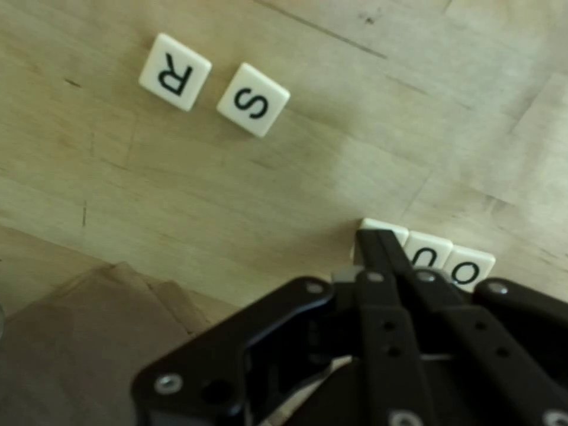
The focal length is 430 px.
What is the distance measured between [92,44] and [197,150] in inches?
1.89

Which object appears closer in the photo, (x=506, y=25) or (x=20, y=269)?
(x=506, y=25)

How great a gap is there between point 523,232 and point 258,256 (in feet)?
0.35

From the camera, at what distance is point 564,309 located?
4.29 inches

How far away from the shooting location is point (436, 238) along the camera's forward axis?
171mm

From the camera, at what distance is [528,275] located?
0.18 m

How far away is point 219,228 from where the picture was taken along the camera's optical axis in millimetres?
178

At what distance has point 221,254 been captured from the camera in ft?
0.60

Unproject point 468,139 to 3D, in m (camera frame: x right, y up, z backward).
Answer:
(0.065, 0.026, -0.152)

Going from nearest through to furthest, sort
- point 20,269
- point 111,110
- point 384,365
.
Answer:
point 384,365
point 111,110
point 20,269

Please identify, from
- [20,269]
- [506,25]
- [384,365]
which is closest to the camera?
[384,365]

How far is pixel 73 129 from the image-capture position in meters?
0.16

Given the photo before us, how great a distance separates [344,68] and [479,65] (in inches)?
1.71

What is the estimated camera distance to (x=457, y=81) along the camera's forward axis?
0.467ft

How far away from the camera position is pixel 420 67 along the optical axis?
141 mm

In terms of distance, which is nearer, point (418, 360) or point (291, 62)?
point (418, 360)

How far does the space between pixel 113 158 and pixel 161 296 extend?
0.218 ft

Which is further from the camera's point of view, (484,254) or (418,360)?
(484,254)

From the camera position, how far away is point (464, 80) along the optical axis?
0.14m

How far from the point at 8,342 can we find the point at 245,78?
0.18 metres

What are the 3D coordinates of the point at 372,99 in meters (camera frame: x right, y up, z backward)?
(0.030, 0.039, -0.147)

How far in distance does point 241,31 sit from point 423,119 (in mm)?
68

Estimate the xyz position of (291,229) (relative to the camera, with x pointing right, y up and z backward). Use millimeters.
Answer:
(3, -7, -176)
